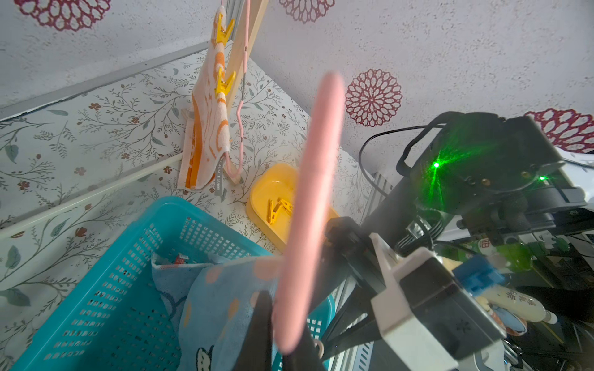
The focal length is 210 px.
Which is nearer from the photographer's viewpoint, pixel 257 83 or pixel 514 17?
pixel 514 17

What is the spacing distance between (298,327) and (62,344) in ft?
1.09

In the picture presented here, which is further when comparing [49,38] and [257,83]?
[257,83]

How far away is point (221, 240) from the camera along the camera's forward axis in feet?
1.14

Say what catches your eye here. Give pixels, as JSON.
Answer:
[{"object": "thin pink wire hanger", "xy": [316, 192]}]

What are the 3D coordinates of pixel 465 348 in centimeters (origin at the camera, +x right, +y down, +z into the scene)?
(8.7, 7.4, 9.9)

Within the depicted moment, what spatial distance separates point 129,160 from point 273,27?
0.60 m

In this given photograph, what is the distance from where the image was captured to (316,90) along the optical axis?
2.458 feet

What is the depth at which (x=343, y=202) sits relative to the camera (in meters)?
0.64

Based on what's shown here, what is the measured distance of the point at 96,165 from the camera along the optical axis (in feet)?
1.27

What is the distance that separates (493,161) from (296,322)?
6.29 inches

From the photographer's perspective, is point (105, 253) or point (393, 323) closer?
point (393, 323)

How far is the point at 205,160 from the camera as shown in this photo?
15.39 inches

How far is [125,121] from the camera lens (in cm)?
44.9

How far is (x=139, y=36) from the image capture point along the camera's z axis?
1.692 ft

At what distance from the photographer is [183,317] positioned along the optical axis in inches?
12.56

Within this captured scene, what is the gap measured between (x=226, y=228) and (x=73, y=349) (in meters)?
0.23

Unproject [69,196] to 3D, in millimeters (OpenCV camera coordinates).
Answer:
(-361, 20, 351)
